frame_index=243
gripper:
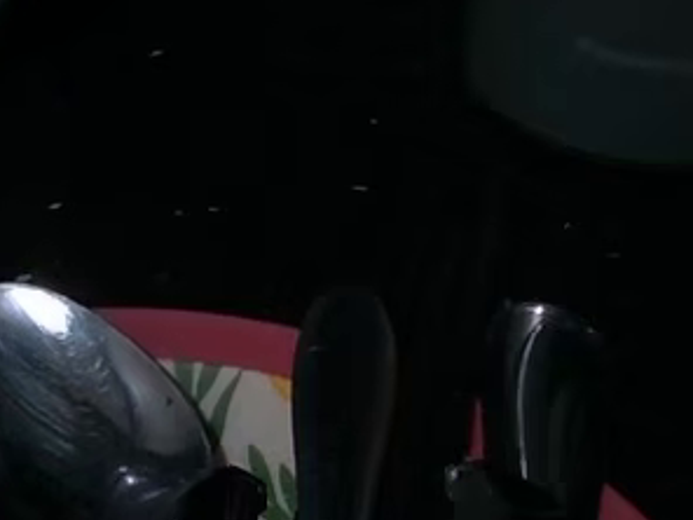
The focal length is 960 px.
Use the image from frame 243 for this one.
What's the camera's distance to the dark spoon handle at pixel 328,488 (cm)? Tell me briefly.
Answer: About 14.1 cm from the camera.
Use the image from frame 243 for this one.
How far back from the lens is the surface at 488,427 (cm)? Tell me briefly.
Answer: Estimated at 16.2 cm.
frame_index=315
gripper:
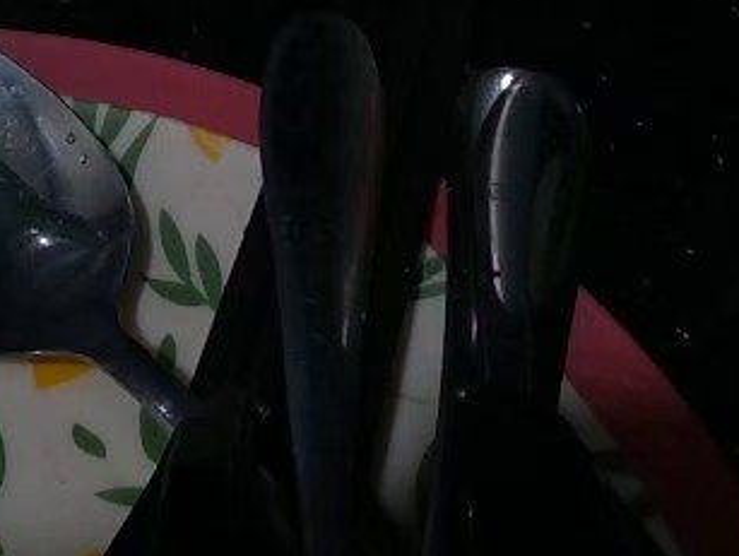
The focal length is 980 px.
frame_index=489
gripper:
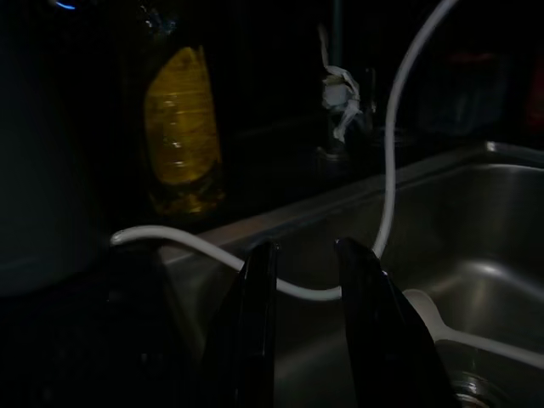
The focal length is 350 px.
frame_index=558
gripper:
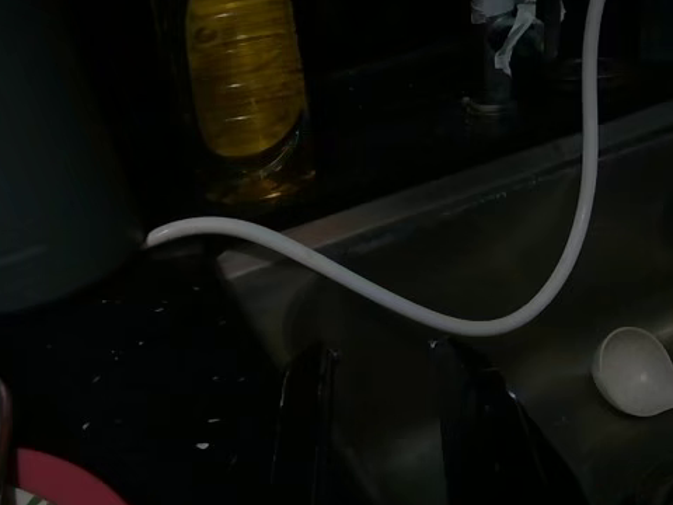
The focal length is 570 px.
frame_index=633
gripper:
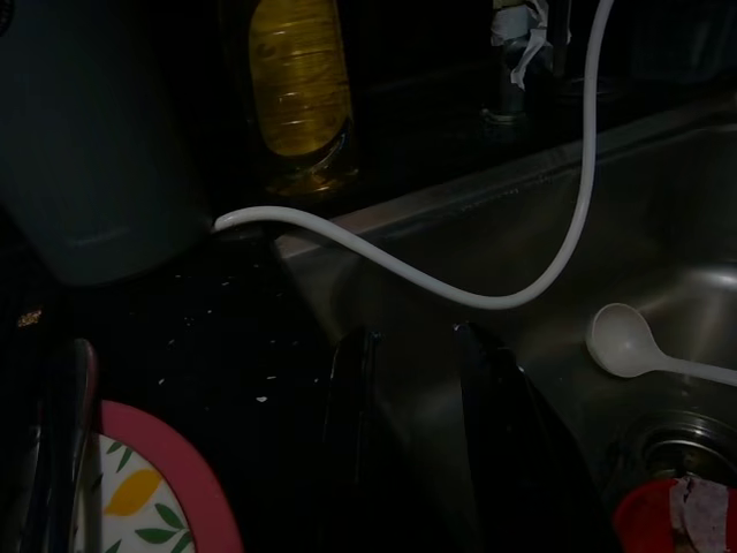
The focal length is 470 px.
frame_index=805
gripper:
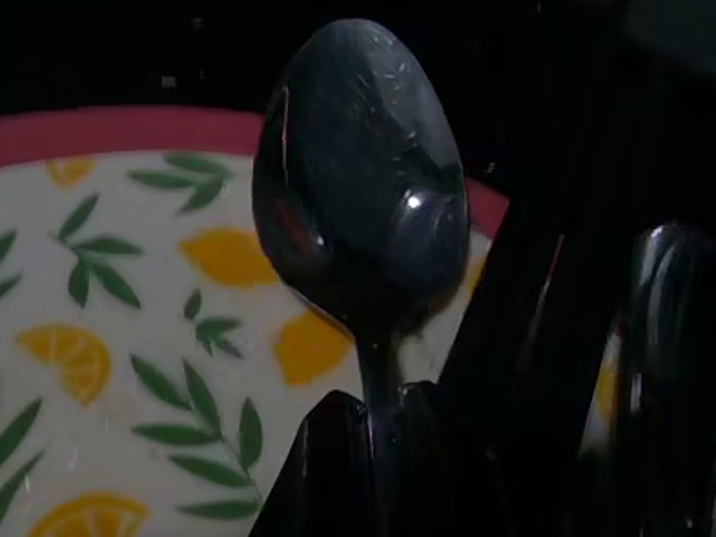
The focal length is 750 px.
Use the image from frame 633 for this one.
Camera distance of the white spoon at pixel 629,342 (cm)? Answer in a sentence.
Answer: It's about 42.9 cm away.
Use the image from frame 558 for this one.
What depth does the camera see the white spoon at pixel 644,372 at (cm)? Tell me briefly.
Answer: Depth: 43.4 cm.
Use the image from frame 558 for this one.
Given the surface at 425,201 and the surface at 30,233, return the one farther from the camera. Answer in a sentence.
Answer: The surface at 425,201 is the farther one.
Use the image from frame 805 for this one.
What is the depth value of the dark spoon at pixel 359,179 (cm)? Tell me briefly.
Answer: Depth: 13.2 cm.
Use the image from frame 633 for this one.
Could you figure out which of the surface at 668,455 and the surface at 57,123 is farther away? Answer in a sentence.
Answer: The farther one is the surface at 668,455.
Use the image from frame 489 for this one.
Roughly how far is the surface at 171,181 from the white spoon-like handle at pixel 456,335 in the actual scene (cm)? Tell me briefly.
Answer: Roughly 39.0 cm in a straight line.
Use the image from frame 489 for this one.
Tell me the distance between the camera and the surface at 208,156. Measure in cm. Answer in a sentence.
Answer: It's roughly 34.8 cm from the lens.
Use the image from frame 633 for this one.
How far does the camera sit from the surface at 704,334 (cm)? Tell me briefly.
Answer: Roughly 45.1 cm from the viewpoint.
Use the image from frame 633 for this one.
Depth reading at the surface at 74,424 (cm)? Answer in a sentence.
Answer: It's roughly 16.2 cm from the lens.
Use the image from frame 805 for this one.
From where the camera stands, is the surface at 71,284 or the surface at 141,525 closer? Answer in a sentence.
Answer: Pretty sure it's the surface at 141,525.
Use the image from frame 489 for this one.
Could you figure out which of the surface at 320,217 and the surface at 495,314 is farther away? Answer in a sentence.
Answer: The surface at 495,314 sits farther back.
